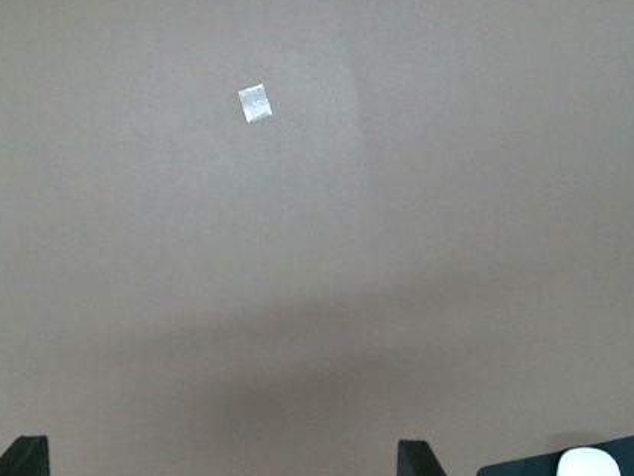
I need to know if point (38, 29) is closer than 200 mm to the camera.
no
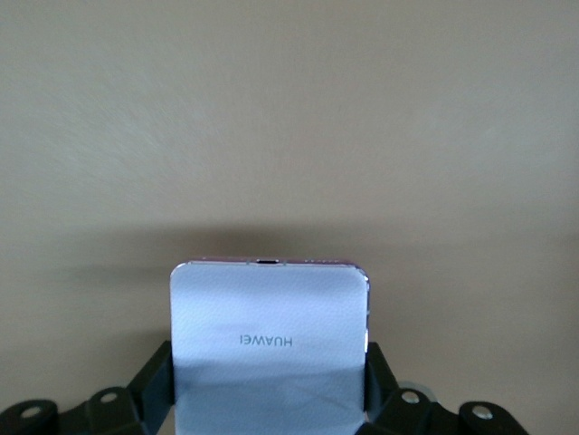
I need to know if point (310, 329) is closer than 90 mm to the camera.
no
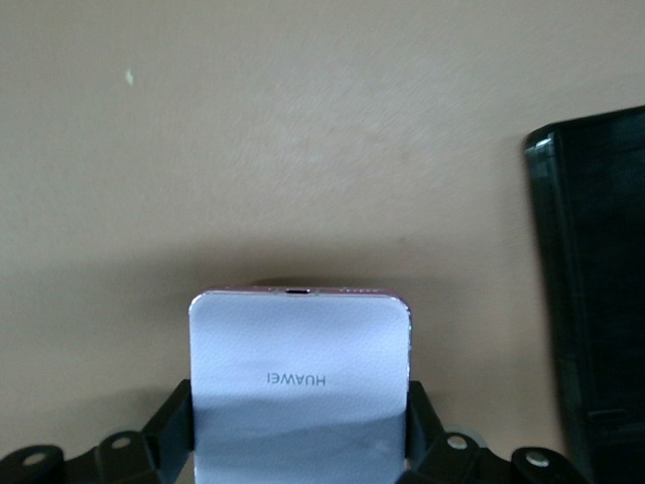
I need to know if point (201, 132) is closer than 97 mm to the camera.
no
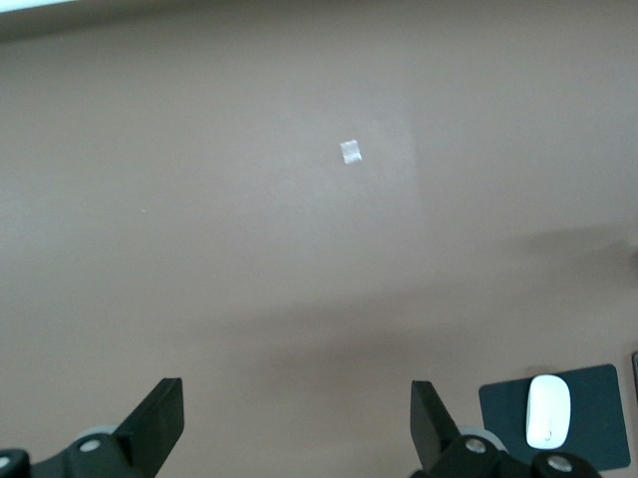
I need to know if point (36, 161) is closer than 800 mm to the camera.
yes
